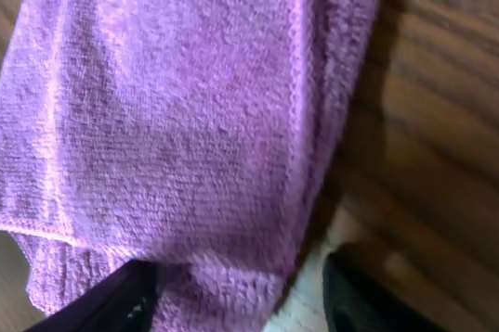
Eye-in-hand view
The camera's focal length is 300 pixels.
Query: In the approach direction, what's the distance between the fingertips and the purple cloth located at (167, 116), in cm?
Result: 1.2 centimetres
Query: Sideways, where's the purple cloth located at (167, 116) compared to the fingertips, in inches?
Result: left 0.8 inches
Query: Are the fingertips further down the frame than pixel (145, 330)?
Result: no
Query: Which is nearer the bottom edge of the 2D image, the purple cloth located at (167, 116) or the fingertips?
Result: the fingertips
